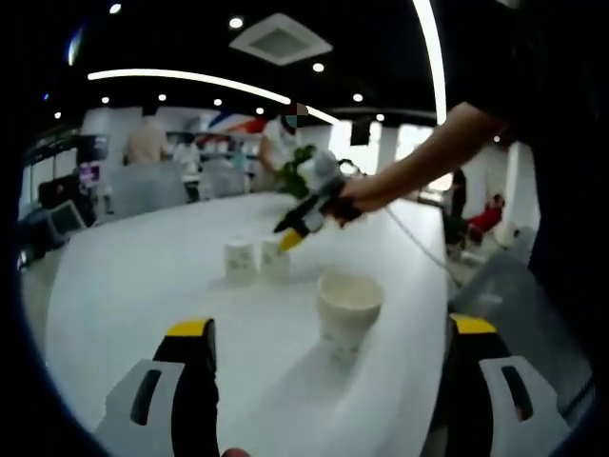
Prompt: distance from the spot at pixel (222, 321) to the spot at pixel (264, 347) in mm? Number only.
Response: 83

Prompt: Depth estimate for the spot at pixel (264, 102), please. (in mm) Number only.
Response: 4704

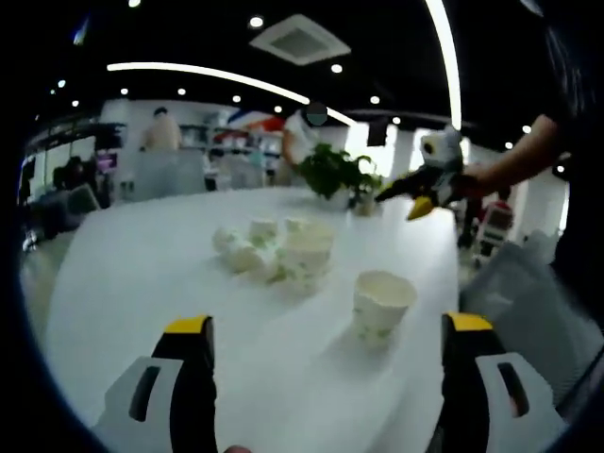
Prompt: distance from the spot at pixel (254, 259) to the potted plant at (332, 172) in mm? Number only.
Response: 593

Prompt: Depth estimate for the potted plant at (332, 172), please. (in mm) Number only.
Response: 813

